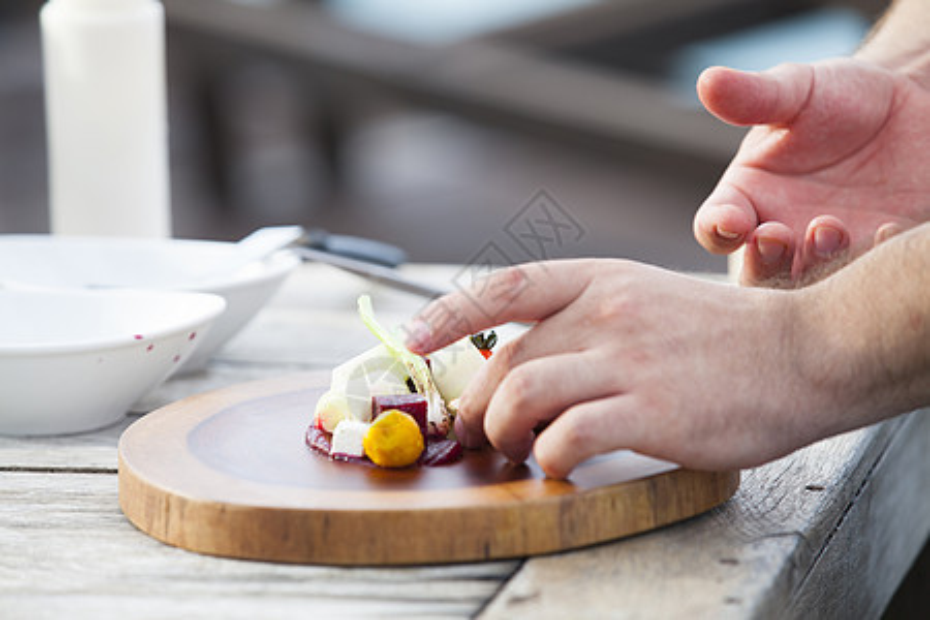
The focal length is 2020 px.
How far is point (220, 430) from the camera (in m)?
0.94
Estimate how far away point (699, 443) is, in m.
0.84
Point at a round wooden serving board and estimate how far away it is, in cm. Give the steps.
Pixel: (368, 509)
Opposite edges: (120, 472), (728, 497)
Apparent span = sqrt((728 - 120)**2 + (497 - 472)**2) = 609 px
Actual span ~ 25.5 cm
Depth = focal length * actual span / apparent span = 2020 * 25.5 / 609 = 84.6 cm
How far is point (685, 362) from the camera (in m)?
0.85
